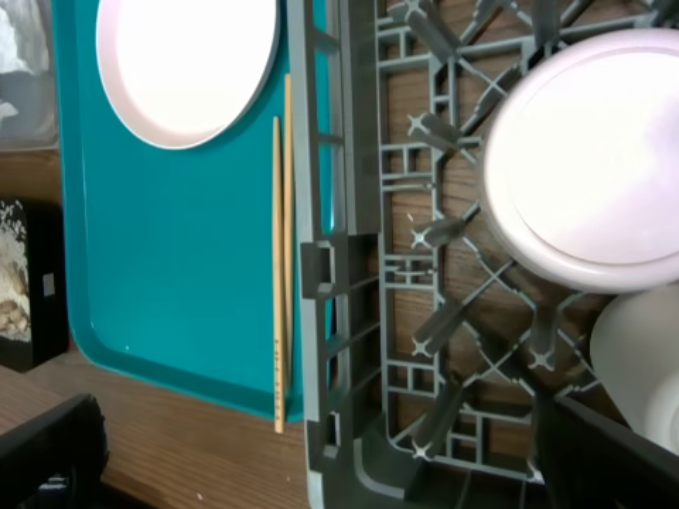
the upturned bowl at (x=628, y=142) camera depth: 17 cm
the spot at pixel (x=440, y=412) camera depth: 26 cm
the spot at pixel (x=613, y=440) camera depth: 7 cm
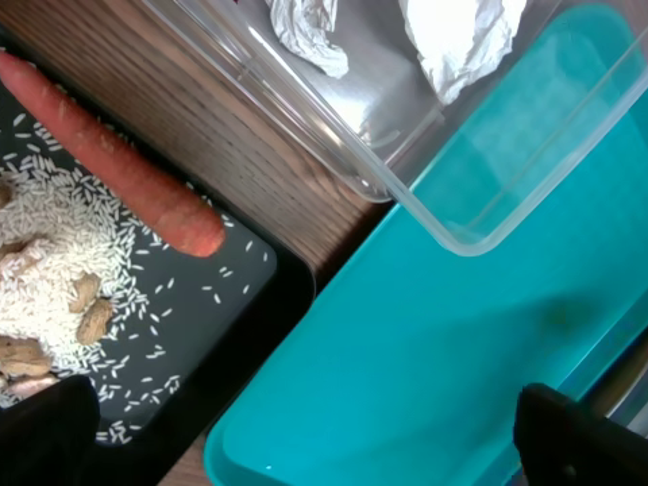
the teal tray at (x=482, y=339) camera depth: 36 cm
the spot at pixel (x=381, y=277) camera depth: 30 cm
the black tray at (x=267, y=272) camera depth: 27 cm
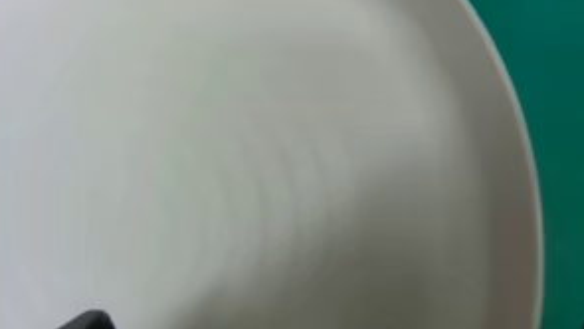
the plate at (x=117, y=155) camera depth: 15 cm
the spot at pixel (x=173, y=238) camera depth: 15 cm
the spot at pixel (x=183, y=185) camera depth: 15 cm
